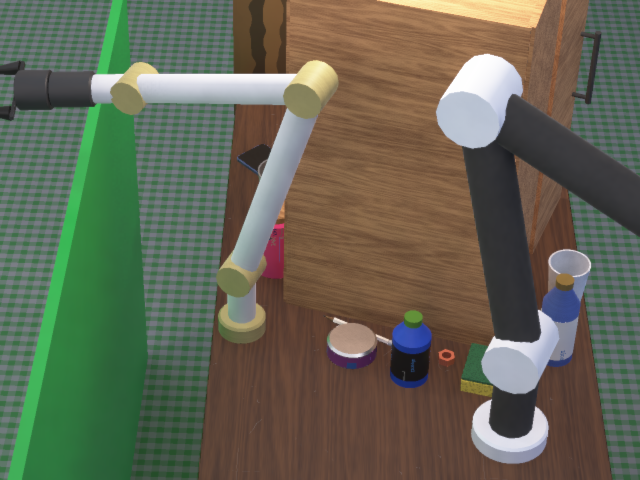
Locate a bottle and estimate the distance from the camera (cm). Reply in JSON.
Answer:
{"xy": [563, 316], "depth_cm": 275.1}

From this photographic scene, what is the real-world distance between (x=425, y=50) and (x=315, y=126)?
24.8cm

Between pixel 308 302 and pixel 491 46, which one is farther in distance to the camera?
pixel 308 302

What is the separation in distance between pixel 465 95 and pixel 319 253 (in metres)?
0.640

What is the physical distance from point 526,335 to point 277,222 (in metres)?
0.569

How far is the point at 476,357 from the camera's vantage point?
2790mm

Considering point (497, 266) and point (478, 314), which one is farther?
point (478, 314)

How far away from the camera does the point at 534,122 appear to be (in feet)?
7.529

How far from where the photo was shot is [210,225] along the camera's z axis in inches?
173.40

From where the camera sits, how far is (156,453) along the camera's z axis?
3.774 meters

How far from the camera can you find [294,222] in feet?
9.220

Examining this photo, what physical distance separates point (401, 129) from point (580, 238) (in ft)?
6.124

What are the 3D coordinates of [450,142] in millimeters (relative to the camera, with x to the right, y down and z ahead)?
(204, -152, 2611)

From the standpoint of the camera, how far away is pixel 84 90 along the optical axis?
2.754 m

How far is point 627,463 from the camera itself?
378.2 centimetres

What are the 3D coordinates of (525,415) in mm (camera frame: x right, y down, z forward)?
(322, 275, 2619)

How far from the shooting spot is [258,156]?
3.248 m

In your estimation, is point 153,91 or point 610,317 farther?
point 610,317
